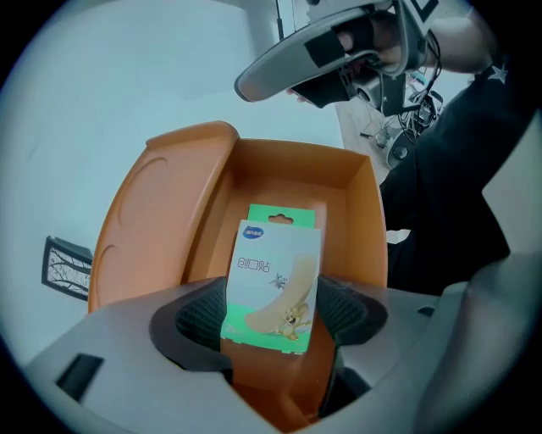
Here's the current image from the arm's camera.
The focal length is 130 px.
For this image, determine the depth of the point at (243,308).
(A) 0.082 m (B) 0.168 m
(A) 0.082 m

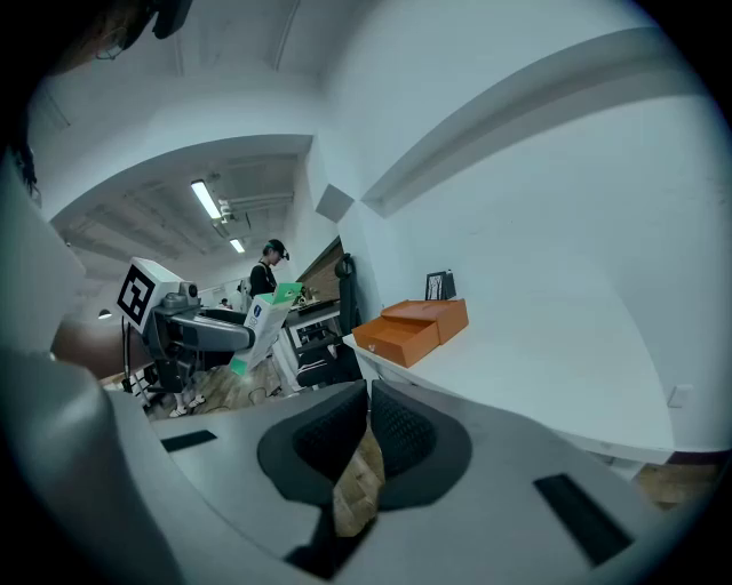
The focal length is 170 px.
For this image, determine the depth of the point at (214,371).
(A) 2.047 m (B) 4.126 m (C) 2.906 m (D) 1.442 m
(C) 2.906 m

